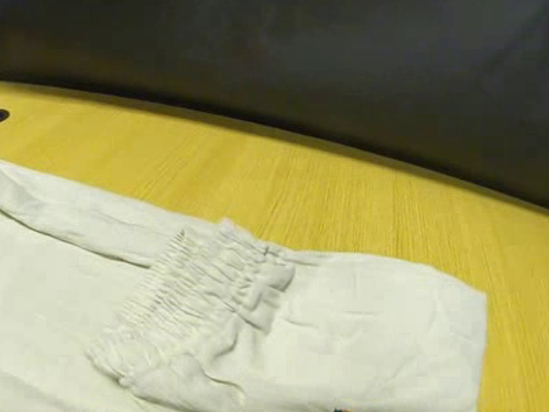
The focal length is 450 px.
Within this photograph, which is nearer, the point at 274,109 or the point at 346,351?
the point at 346,351

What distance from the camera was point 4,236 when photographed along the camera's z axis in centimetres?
31.8

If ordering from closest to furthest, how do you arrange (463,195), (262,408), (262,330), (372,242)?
(262,408), (262,330), (372,242), (463,195)

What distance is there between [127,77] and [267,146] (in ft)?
0.743

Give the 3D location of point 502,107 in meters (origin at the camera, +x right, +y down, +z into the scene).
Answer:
(0.281, -0.142, 0.473)

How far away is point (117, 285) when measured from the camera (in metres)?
0.292

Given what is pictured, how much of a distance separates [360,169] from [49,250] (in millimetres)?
379

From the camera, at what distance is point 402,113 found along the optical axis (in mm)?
519

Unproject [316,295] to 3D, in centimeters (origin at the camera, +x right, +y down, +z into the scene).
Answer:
(3.0, 6.8, 29.1)

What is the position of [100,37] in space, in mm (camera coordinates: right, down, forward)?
(-226, -264, 516)

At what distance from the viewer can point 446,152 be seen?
53.8cm

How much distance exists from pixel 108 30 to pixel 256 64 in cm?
20.6

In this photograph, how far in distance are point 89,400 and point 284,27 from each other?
0.464 meters

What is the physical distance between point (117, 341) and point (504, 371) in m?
0.292

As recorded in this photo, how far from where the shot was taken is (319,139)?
0.596 meters

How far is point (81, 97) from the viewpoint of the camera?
2.062 ft

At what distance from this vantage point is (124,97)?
0.637m

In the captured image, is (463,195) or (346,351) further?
(463,195)

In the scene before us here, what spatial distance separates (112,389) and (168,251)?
0.121 m

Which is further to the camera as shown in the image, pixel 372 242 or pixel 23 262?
pixel 372 242

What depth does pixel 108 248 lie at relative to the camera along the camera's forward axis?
1.048 feet

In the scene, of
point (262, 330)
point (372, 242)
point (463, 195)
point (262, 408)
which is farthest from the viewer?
point (463, 195)

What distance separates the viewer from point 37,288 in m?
0.278
